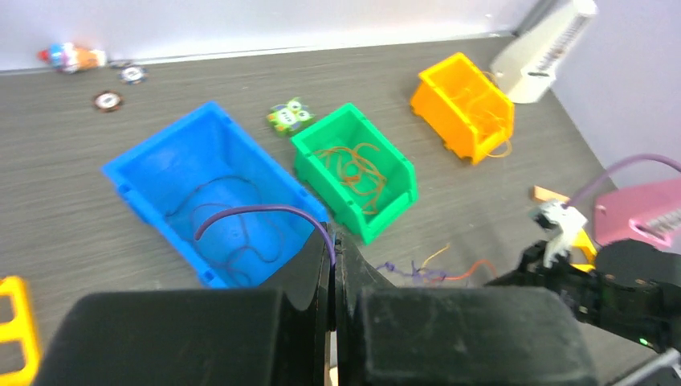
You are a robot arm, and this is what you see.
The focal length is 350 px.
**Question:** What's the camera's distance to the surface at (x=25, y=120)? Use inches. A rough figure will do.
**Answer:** 19

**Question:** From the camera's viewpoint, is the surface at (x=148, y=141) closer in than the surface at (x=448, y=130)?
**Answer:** yes

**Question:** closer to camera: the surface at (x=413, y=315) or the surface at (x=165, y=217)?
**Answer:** surface at (x=413, y=315)

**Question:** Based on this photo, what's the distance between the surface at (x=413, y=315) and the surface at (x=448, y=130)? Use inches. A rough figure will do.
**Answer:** 25

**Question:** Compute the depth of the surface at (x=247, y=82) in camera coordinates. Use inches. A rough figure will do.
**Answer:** 24

